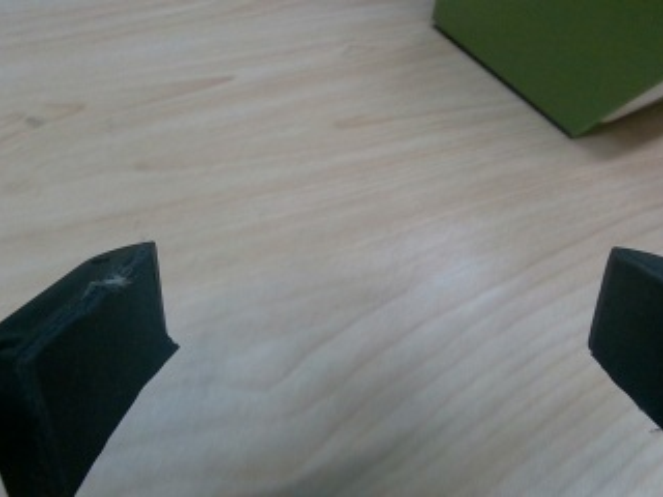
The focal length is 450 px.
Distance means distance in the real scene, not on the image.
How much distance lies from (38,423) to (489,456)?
11.9 centimetres

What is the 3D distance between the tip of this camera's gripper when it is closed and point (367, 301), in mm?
48

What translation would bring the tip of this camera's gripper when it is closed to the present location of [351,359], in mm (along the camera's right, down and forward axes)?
(-4, 29, 34)

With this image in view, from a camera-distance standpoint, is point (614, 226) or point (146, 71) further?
point (146, 71)

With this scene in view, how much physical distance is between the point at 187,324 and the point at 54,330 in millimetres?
92

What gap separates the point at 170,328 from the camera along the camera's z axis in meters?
0.15

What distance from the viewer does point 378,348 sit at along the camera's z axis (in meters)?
0.15

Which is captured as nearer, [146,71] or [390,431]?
[390,431]

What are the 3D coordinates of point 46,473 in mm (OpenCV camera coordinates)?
(-38, 30, 60)

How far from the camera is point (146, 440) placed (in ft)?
0.42

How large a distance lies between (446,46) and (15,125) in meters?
0.23

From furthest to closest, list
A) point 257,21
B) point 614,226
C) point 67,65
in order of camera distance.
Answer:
point 257,21, point 67,65, point 614,226

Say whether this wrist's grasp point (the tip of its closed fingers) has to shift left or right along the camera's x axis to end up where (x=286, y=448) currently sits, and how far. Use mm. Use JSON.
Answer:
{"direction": "left", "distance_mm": 24}

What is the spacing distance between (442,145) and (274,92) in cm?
8.9

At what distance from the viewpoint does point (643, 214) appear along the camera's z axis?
0.19 meters

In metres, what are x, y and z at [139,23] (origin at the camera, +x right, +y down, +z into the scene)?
(-0.112, -0.132, 0.263)

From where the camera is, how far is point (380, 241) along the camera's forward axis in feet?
0.58

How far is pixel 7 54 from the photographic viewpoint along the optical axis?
0.24m

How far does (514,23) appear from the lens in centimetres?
22.5

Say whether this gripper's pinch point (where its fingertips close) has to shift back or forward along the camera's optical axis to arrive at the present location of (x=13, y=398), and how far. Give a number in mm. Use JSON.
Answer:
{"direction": "back", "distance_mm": 56}

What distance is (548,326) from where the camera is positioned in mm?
158

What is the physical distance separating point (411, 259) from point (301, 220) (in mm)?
46

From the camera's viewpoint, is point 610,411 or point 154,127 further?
point 154,127

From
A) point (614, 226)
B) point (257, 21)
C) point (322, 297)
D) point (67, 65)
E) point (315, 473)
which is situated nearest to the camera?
point (315, 473)

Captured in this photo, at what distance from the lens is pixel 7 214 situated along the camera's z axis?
0.17 m

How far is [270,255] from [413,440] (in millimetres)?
81

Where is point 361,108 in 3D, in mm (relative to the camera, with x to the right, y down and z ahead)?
(15, -70, 226)
